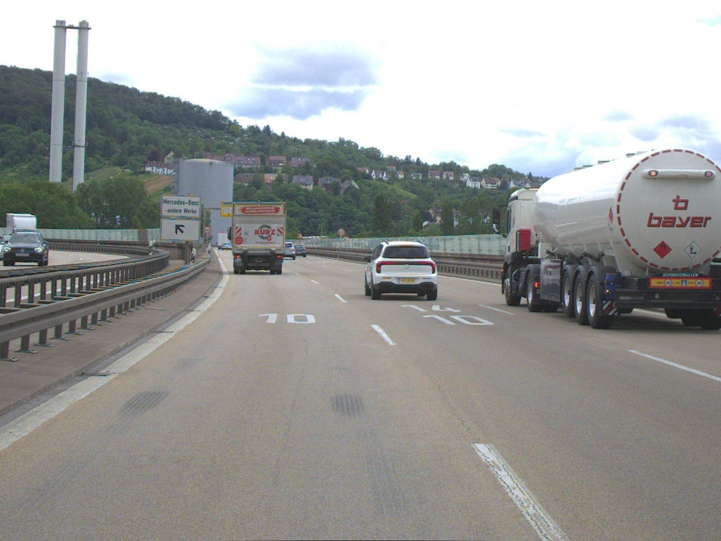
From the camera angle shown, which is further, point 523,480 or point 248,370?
point 248,370

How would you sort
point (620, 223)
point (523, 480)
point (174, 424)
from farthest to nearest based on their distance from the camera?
point (620, 223), point (174, 424), point (523, 480)

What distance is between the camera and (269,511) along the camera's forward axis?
9.08 m

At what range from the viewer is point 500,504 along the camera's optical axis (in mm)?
9426

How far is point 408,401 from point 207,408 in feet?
7.25

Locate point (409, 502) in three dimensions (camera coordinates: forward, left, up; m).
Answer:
(9.49, -0.30, -1.41)

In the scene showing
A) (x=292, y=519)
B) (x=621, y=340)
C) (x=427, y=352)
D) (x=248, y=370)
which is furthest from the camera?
(x=621, y=340)

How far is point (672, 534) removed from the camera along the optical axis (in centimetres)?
854

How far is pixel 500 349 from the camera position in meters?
24.1

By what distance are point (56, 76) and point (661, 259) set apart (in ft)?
47.9

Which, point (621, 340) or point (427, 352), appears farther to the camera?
point (621, 340)

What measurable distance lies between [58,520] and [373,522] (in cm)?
177

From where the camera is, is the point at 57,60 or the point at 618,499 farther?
the point at 57,60

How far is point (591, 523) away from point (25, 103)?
30.5 ft

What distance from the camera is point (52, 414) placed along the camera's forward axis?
1402cm

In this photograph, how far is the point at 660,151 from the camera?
96.6 ft

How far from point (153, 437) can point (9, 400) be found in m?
2.40

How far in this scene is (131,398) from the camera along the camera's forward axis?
15.5 metres

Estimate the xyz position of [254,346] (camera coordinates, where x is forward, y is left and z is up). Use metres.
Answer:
(23.86, 1.64, -1.17)

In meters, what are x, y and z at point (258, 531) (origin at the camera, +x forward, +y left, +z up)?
(8.48, 0.56, -1.42)

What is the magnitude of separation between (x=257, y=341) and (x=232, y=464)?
1405 cm

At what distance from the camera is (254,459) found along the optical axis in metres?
11.3

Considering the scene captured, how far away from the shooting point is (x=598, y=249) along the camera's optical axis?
31.5 meters
